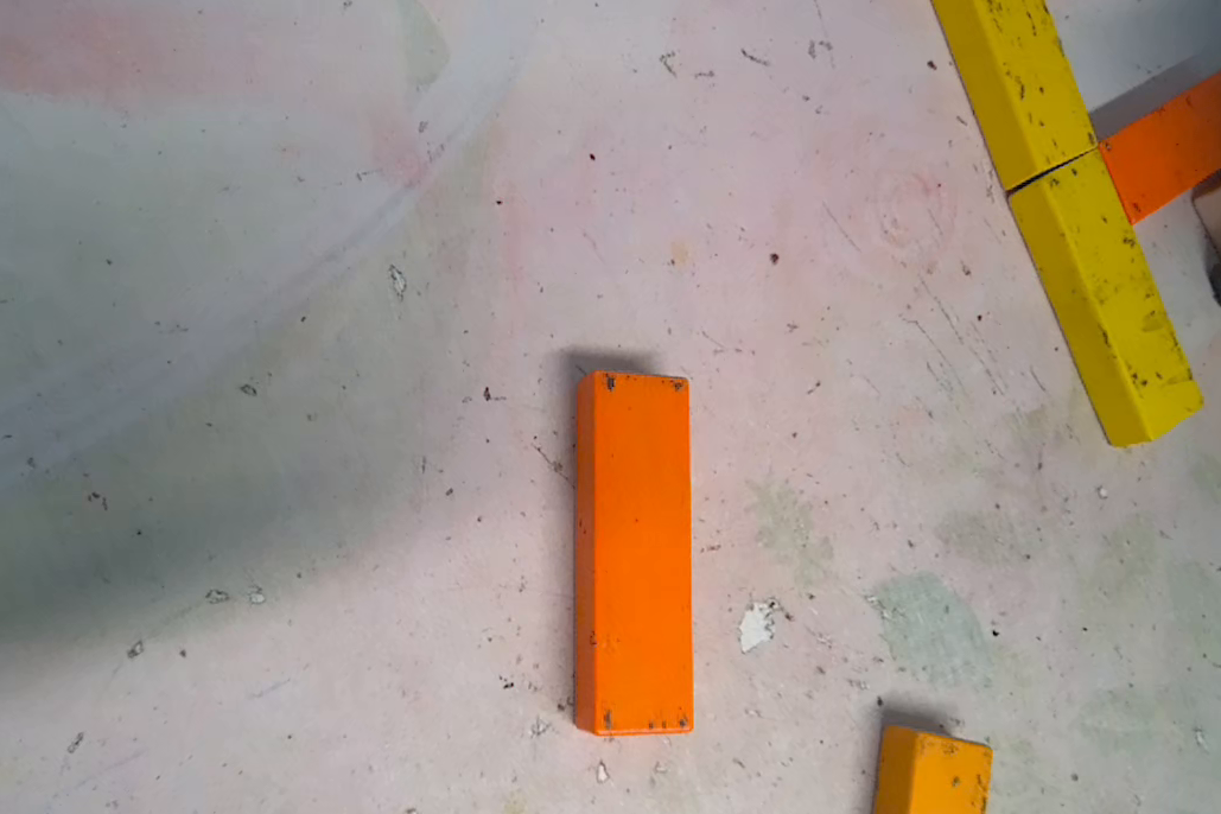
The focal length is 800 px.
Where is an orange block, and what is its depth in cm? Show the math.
Location: (637, 682)
Edges: (576, 553), (691, 553)
Apparent span = 691 - 576 = 115 px
Physical span ≈ 3.0 cm
Depth = focal length × physical span / apparent span = 800 × 3.0 / 115 = 20.9 cm
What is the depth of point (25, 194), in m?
0.19
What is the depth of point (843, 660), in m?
0.24
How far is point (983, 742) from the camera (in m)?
0.25
